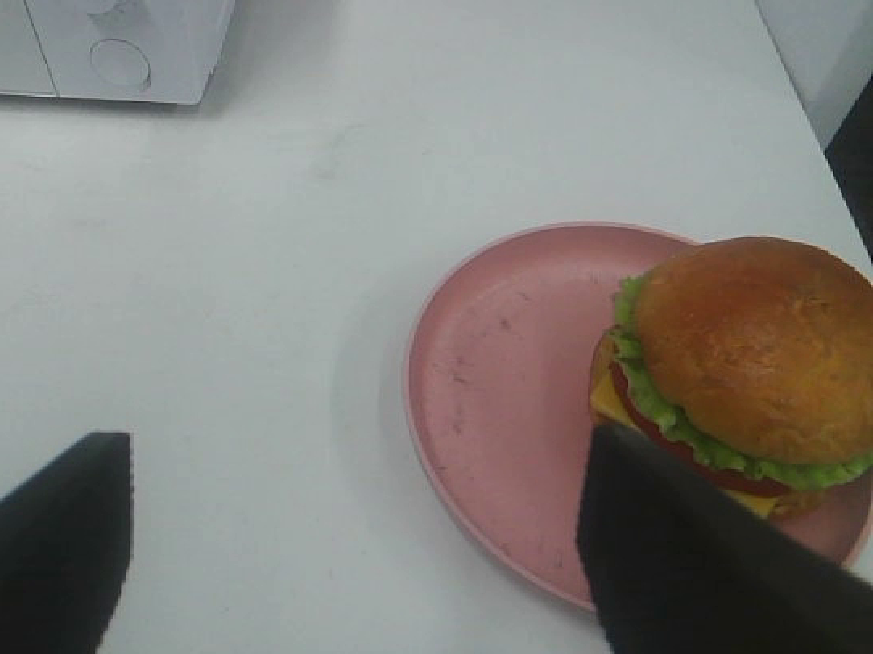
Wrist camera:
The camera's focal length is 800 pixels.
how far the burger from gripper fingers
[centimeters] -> I'd put it at 23.6 centimetres.
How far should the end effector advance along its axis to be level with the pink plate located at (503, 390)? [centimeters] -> Still 24.8 centimetres.
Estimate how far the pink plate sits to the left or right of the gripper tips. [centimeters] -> Looks like 7.7 centimetres to the right.
